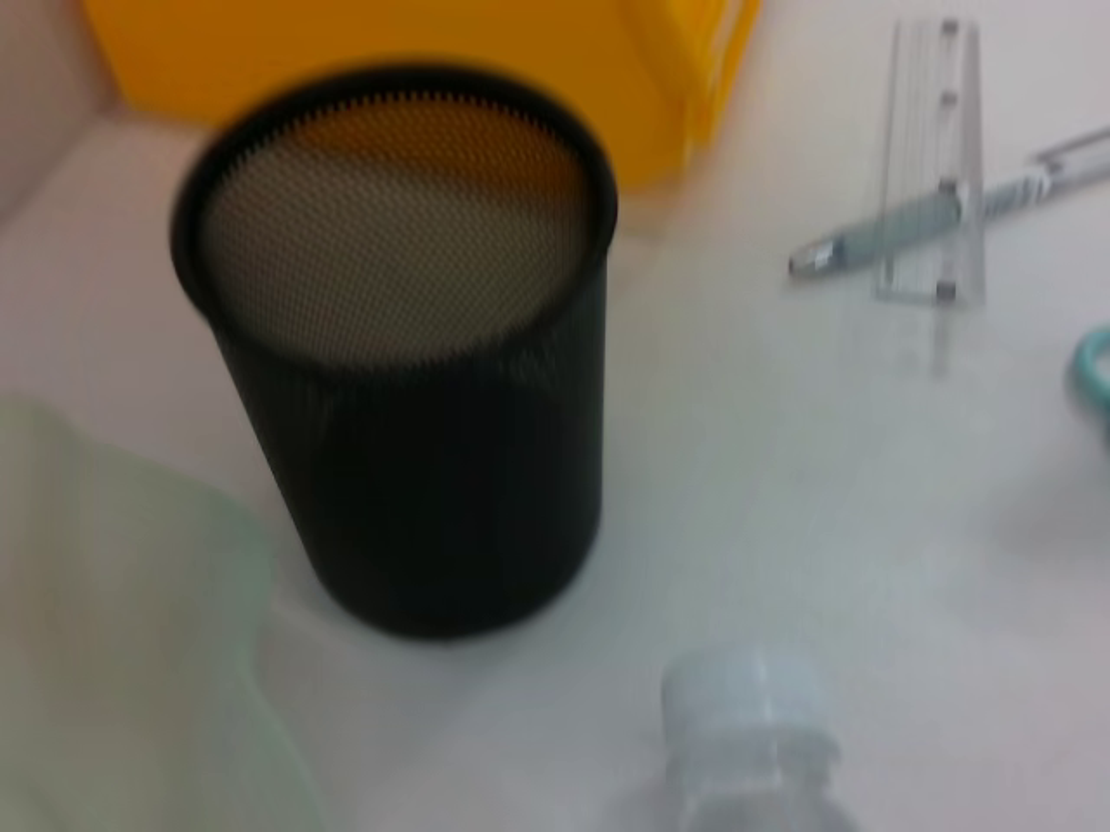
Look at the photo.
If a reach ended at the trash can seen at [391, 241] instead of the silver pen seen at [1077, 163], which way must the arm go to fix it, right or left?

right

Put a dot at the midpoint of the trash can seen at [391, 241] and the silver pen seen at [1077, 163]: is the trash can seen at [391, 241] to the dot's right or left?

left

